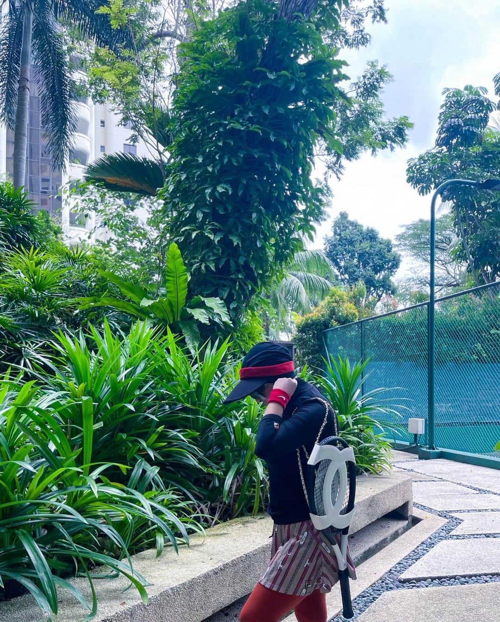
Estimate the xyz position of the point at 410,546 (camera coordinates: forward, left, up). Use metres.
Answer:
(4.47, -1.28, -1.88)

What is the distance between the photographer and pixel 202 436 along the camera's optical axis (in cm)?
408

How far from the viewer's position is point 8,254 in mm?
8328

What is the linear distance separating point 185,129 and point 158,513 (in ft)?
20.3

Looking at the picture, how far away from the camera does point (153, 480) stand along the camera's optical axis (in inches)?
138

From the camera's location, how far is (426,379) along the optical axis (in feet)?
32.7

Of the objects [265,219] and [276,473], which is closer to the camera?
[276,473]

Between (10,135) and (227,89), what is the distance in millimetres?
38660

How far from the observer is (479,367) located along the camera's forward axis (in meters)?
8.38

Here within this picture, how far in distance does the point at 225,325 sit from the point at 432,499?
3.32 meters

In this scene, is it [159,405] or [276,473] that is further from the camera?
[159,405]

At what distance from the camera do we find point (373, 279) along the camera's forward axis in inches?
2060

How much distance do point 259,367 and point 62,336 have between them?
2046 millimetres

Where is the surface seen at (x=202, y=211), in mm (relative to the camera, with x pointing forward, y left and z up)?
(7566, 646, 1336)

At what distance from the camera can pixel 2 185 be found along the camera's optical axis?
952 cm

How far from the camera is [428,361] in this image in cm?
980

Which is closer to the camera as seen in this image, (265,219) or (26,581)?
(26,581)

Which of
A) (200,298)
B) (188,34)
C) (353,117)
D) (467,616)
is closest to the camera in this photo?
(467,616)

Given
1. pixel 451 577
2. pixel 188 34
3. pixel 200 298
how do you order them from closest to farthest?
pixel 451 577, pixel 200 298, pixel 188 34

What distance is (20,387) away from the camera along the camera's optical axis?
3.45 m

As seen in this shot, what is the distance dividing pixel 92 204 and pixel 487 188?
8996mm

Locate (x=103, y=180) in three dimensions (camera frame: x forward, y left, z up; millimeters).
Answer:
(9492, 2479, 2201)

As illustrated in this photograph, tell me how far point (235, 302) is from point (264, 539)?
4.76 meters
